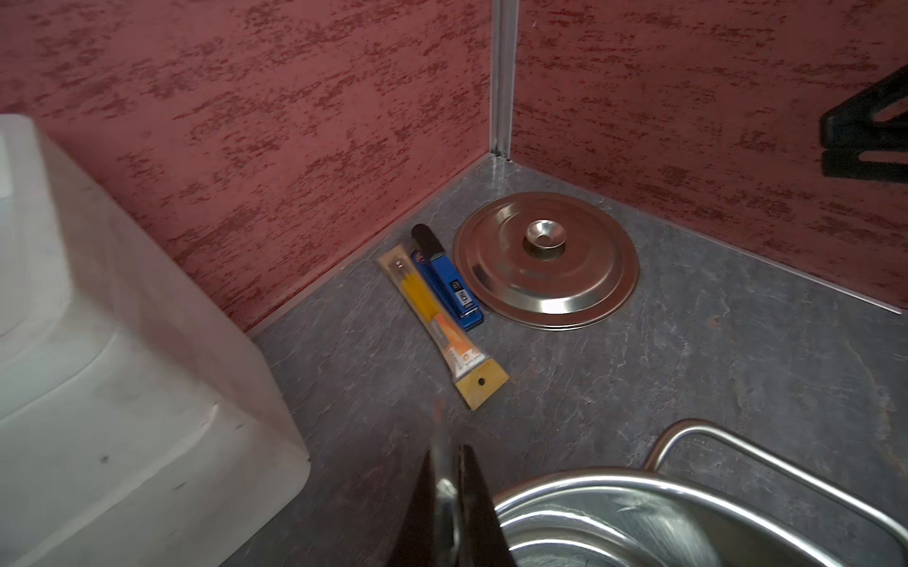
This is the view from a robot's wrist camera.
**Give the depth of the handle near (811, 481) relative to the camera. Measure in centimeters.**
14.6 centimeters

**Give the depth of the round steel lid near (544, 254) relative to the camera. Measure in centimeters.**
44.8 centimeters

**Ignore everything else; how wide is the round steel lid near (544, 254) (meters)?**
0.257 meters

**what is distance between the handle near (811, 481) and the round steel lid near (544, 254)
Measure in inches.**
12.9 inches

